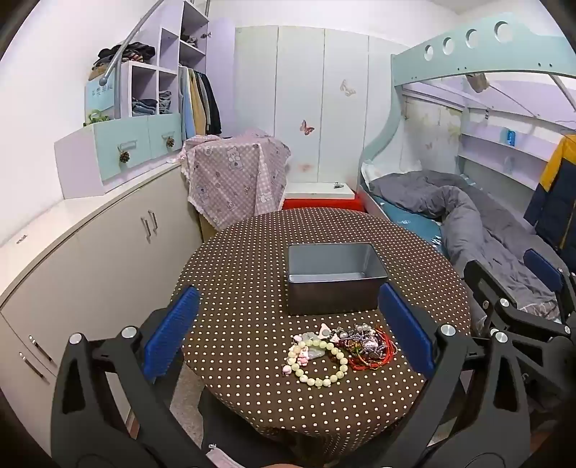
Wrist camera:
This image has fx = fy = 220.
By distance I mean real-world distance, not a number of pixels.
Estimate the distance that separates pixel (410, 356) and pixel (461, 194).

1266 millimetres

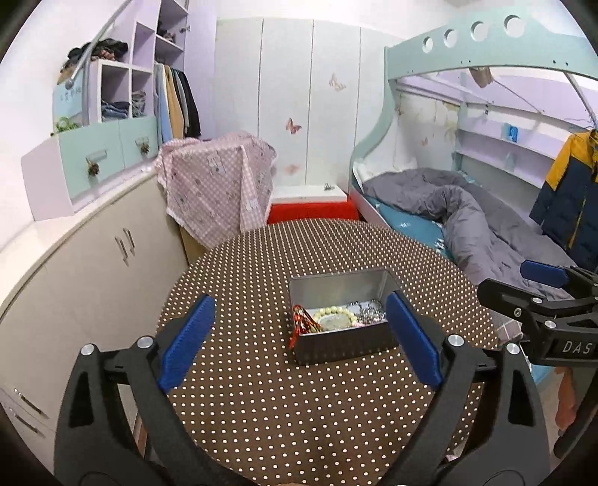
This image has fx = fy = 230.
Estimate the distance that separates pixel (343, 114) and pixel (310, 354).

1814 millimetres

